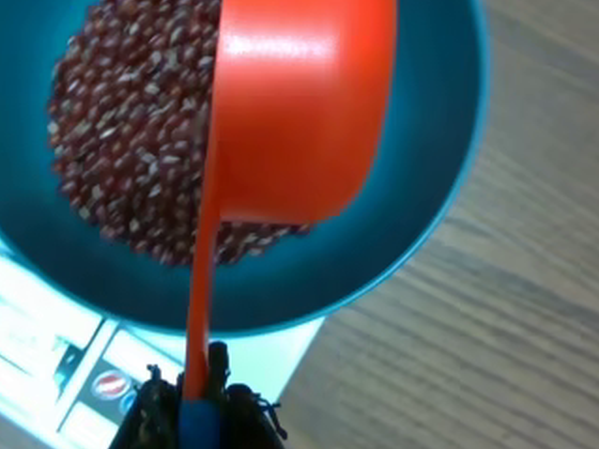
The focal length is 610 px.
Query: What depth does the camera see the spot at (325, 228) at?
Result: roughly 0.235 m
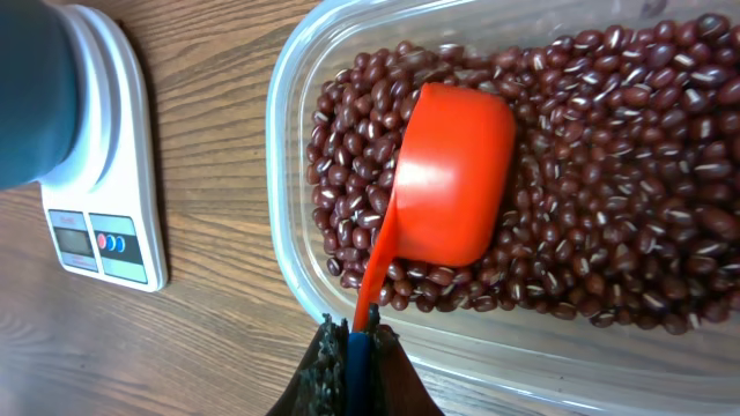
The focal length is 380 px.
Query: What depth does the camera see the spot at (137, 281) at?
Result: roughly 0.294 m
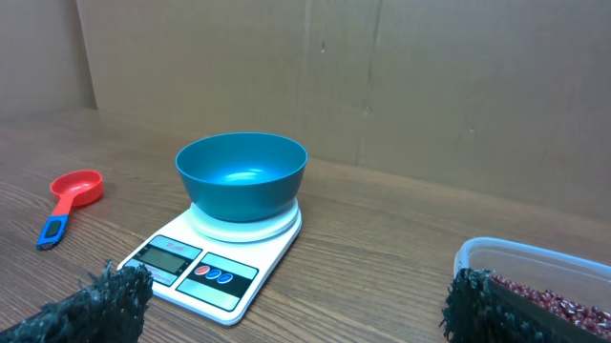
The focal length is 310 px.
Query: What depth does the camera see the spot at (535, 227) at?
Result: roughly 0.469 m
